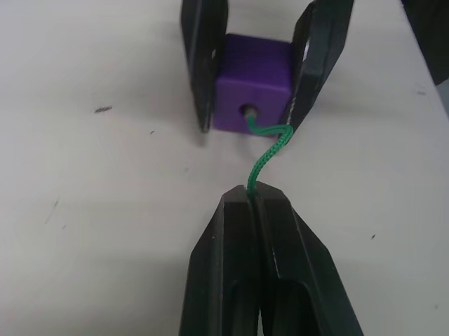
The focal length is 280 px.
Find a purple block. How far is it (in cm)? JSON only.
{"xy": [255, 76], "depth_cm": 9.8}
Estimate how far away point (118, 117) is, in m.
0.124
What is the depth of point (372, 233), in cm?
10.3
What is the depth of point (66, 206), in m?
0.104
